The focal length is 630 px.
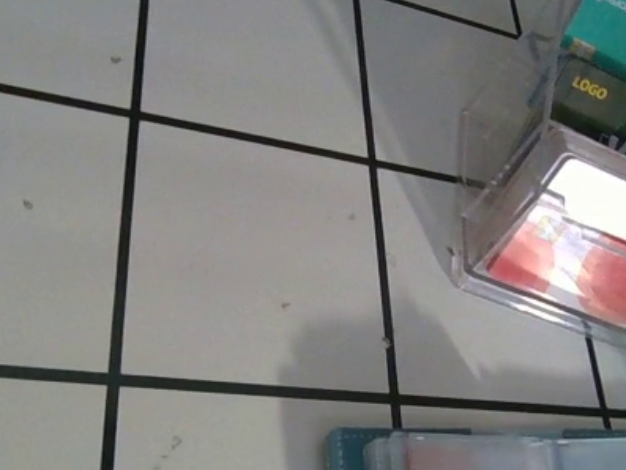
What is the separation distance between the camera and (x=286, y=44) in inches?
10.97

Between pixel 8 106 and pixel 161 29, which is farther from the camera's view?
pixel 161 29

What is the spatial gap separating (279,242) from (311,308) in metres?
0.028

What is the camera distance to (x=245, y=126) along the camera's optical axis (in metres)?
0.250

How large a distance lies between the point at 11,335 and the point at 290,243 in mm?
103

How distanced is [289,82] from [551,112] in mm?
104

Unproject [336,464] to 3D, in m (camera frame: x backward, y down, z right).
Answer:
(-0.198, 0.074, 0.008)

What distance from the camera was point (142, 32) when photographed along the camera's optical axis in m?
0.249

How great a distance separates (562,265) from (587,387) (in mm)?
54

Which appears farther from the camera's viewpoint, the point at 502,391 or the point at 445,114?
the point at 445,114

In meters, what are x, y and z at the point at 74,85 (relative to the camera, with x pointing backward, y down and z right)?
(-0.226, -0.054, -0.087)

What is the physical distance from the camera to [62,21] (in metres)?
0.235

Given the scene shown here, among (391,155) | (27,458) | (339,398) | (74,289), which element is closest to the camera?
(27,458)

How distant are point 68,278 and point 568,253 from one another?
7.38 inches

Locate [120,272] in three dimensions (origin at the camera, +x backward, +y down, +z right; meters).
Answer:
(-0.202, 0.012, -0.064)

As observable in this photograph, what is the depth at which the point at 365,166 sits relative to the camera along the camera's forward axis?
0.876ft

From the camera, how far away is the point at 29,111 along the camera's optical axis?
0.700 feet

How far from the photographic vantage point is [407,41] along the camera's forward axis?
1.027 ft

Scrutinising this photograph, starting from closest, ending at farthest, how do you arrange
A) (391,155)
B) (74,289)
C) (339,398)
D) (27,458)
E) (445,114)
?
(27,458) → (74,289) → (339,398) → (391,155) → (445,114)

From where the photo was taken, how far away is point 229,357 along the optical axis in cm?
20.5

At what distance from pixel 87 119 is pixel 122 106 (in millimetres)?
15

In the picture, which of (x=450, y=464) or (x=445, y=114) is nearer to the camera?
(x=450, y=464)

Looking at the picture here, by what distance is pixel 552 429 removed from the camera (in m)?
0.248
